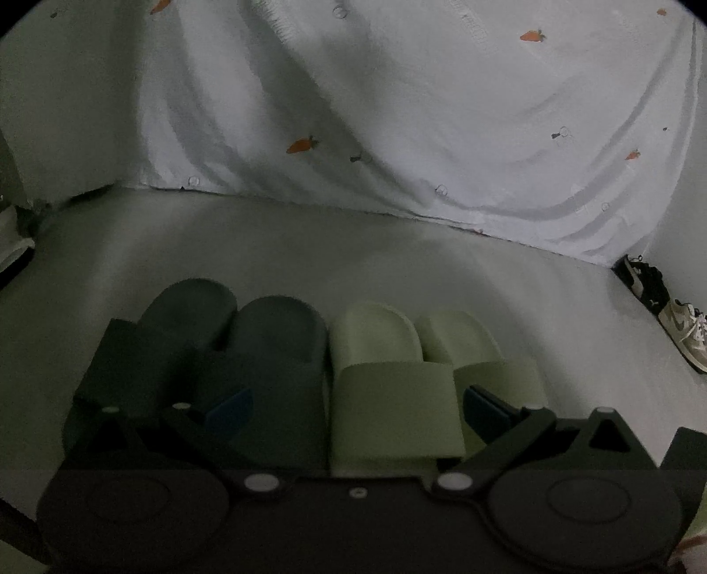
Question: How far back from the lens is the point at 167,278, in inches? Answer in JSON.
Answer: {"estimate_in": 16}

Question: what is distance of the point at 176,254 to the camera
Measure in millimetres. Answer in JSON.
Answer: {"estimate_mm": 449}

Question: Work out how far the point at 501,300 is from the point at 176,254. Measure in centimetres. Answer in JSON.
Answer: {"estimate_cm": 53}

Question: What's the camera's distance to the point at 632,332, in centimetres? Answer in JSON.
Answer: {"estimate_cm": 55}

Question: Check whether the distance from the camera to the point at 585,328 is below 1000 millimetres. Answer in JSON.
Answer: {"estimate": true}

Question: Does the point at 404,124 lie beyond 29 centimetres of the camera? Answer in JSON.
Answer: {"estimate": true}

